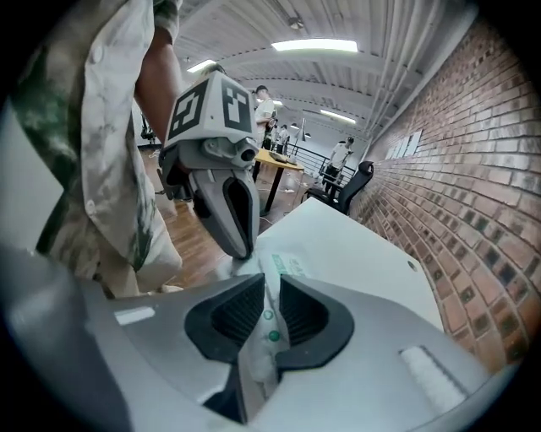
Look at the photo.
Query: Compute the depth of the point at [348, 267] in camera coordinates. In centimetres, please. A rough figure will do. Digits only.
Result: 25
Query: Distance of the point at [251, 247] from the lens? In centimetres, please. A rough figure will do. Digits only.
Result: 14
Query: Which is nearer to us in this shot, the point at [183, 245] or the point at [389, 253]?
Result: point at [389, 253]
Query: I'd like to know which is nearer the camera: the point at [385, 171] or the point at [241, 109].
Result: point at [241, 109]
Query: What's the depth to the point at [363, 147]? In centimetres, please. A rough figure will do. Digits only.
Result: 378
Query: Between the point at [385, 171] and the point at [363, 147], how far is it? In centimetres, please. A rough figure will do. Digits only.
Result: 347
